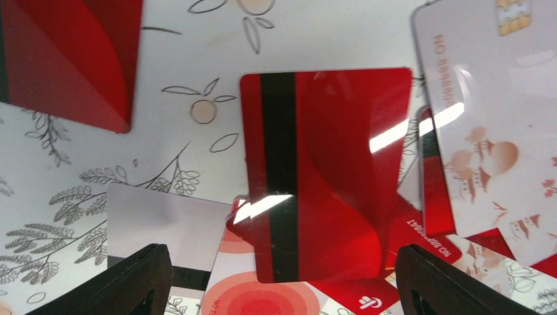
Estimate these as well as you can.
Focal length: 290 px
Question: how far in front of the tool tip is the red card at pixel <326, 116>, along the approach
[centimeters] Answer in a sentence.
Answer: For the fingertips to be even with the red card at pixel <326, 116>, the arm must advance 1.9cm.

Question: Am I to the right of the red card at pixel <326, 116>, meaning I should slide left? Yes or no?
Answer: No.

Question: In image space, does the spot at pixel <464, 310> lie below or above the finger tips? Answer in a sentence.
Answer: In the image, the spot at pixel <464, 310> is below the finger tips.

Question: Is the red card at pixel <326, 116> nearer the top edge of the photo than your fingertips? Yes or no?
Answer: Yes.

